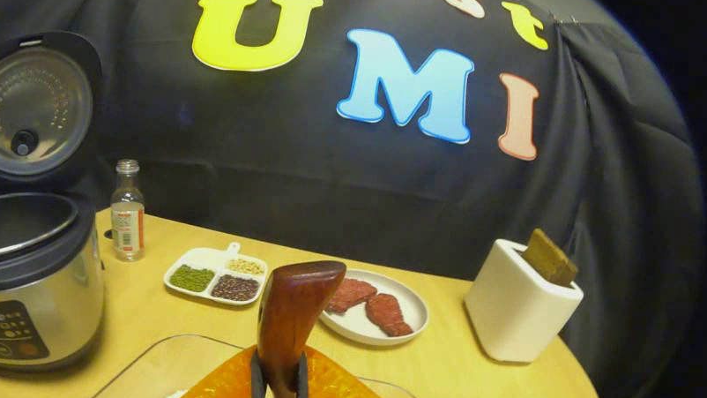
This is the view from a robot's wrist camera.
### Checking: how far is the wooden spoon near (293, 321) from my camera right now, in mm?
95 mm from the camera.

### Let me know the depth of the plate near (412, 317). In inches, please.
That's 17.6 in.

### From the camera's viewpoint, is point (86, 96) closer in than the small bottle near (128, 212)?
yes

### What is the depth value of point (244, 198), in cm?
69.5 cm.

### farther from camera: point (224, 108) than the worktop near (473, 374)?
yes

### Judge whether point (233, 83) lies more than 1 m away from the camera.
no

